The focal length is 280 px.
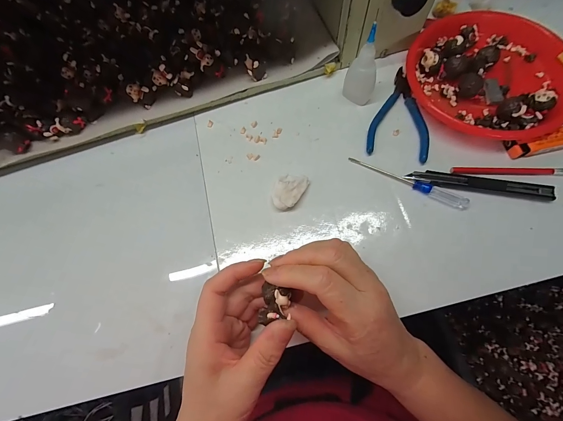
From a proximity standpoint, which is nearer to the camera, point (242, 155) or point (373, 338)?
point (373, 338)

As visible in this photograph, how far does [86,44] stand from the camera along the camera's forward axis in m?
0.35

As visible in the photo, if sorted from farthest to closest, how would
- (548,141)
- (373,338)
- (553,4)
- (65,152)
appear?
(553,4) → (65,152) → (548,141) → (373,338)

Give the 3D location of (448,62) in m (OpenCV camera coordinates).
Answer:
(0.193, -0.171, 0.320)

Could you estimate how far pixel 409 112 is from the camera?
1.061ft

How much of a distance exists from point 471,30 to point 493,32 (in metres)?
0.03

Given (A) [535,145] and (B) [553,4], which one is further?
(B) [553,4]

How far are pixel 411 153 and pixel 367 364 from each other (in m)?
0.22

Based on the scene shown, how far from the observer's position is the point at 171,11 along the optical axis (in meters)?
0.36

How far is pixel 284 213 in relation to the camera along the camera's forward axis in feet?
0.97

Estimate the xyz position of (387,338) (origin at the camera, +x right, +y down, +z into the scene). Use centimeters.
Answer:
(7.4, 9.0, 19.5)

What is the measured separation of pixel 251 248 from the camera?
285mm

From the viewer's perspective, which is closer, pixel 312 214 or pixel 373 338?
pixel 373 338

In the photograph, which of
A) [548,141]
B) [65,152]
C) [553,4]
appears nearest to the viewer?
[548,141]

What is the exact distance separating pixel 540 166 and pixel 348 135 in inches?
7.78

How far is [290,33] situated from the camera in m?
0.34

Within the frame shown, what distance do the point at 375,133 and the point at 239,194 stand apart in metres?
0.17

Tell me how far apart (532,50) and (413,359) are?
381 mm

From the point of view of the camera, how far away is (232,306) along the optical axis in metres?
0.22

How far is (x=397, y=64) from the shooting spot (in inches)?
13.70

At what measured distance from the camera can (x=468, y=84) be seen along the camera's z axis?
30.9cm

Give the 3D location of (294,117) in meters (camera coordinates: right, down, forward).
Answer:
(0.015, -0.113, 0.335)

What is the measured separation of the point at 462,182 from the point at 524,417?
65.2 centimetres
